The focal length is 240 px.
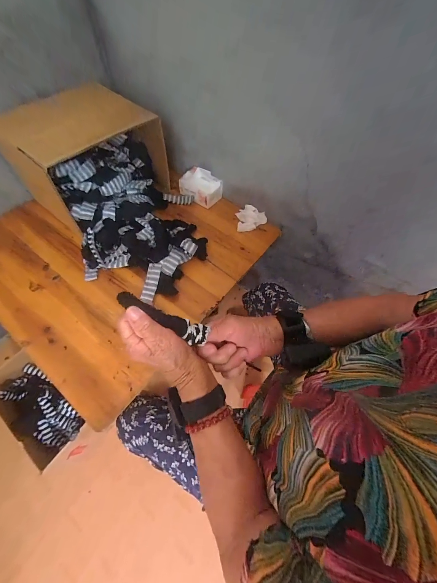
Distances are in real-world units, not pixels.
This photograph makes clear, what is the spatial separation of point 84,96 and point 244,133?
52.9 centimetres

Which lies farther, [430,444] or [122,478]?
[122,478]

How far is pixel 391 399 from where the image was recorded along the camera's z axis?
0.676ft

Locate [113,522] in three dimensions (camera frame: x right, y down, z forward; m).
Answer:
(-0.339, 0.742, 0.757)

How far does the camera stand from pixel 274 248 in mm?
852

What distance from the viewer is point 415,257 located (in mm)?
570

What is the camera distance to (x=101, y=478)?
0.810 metres

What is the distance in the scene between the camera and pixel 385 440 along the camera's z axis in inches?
6.76

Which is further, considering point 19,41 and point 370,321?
point 19,41

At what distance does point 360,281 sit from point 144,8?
0.902 meters

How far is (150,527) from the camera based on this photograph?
76.3 cm

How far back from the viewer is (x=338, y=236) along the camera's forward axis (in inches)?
27.06

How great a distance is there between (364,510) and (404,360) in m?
0.138

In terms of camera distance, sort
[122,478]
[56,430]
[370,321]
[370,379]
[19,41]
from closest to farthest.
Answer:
[370,379] → [370,321] → [19,41] → [56,430] → [122,478]

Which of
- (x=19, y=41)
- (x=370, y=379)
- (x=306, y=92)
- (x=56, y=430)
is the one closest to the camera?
(x=370, y=379)

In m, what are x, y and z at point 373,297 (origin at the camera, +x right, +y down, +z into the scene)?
(0.242, 0.010, 0.368)

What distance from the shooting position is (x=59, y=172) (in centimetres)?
64.0

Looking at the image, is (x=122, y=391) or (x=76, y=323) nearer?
(x=122, y=391)

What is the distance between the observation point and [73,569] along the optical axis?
702 millimetres

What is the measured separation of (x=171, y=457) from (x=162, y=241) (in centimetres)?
52.3

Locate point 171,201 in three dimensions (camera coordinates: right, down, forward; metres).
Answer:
(-0.168, -0.320, 0.832)

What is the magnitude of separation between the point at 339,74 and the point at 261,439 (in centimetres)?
59.0

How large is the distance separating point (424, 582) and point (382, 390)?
0.133 m
